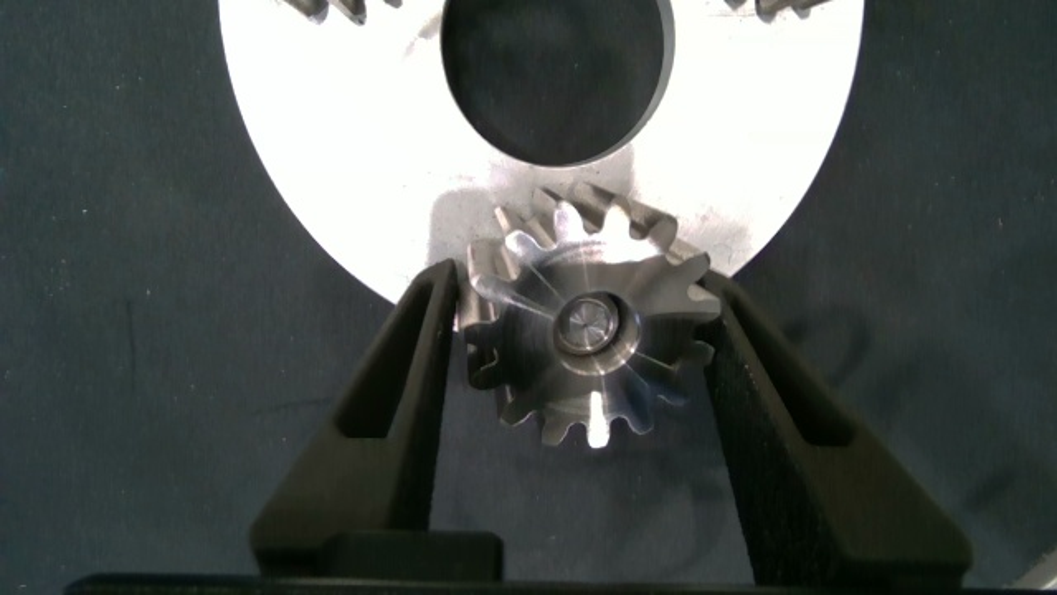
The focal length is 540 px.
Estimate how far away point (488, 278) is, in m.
0.102
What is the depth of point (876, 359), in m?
0.158
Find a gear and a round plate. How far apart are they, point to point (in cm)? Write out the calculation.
Gear: pixel (585, 311), depth ~ 10.5 cm
Round plate: pixel (390, 176), depth ~ 11.8 cm
Offset in the image plane ~ 5.1 cm
Depth offset = 11.8 - 10.5 = 1.3 cm
Total distance = sqrt(offset in the image plane**2 + depth offset**2) = sqrt(5.1**2 + 1.3**2) = 5.3 cm
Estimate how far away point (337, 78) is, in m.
0.111
